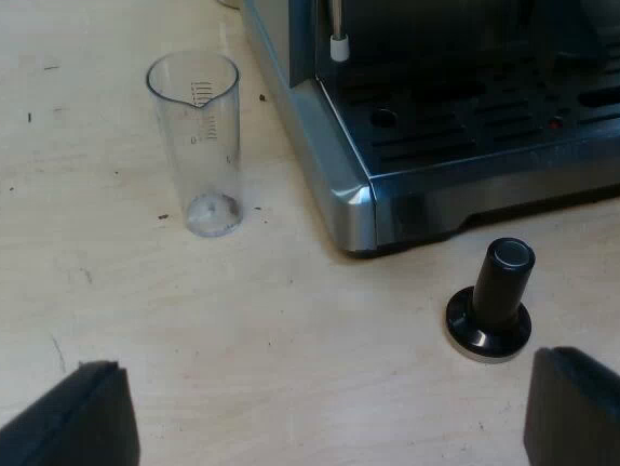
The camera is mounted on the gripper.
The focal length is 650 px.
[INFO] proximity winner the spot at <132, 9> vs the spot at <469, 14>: the spot at <469, 14>
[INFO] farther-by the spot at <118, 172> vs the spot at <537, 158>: 6.5 cm
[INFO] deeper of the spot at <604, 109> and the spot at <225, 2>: the spot at <225, 2>
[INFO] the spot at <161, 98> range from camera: 35.8 cm
